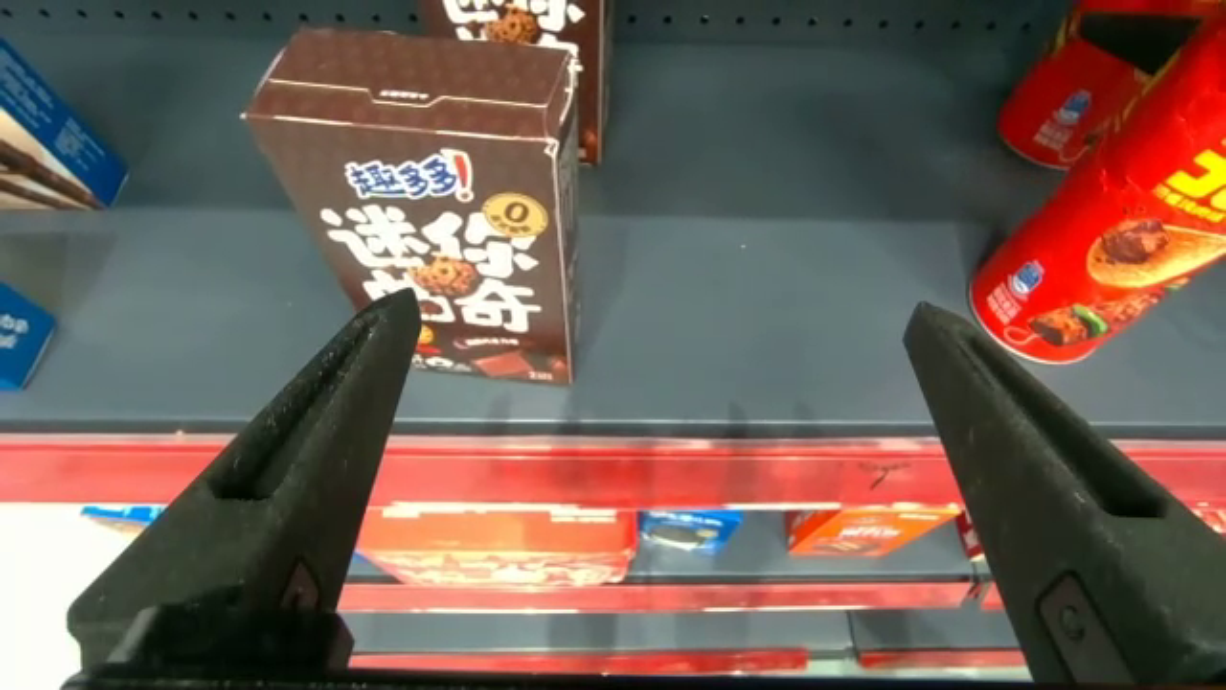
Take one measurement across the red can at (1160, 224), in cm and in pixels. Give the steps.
Real size ≈ 6.2 cm
Endpoints: (1086, 158), (1207, 265)
Size in pixels = √((1207 − 1086)² + (265 − 158)²) = 162 px
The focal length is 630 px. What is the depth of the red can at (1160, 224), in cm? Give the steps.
Distance = focal length × real size / size in pixels = 630 × 6.2 / 162 = 24.1 cm
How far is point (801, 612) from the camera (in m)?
1.061
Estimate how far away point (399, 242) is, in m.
0.220
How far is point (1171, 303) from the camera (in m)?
0.358
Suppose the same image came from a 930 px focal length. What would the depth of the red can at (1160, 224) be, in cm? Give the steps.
Distance = focal length × real size / size in pixels = 930 × 6.2 / 162 = 35.6 cm
